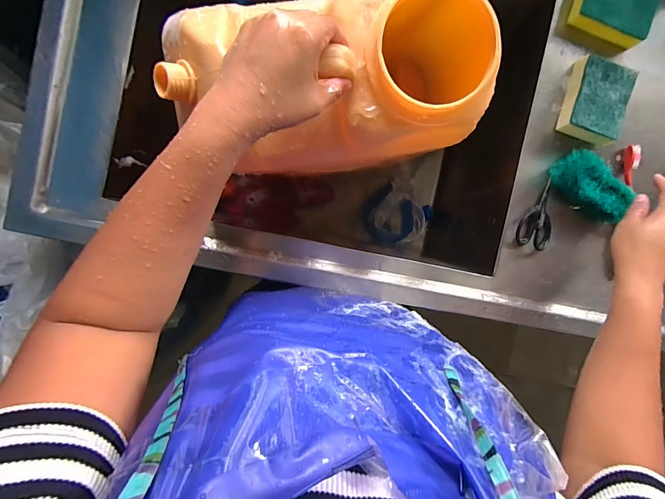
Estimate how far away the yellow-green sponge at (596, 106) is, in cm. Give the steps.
Edges: (608, 59), (582, 142)
Physical span: about 11.7 cm
Span in the image = sqrt((608 - 582)^2 + (142 - 59)^2) = 87 px
Focal length: about 350 px
Depth = focal length * physical span / span in the image = 350 * 11.7 / 87 = 47.1 cm
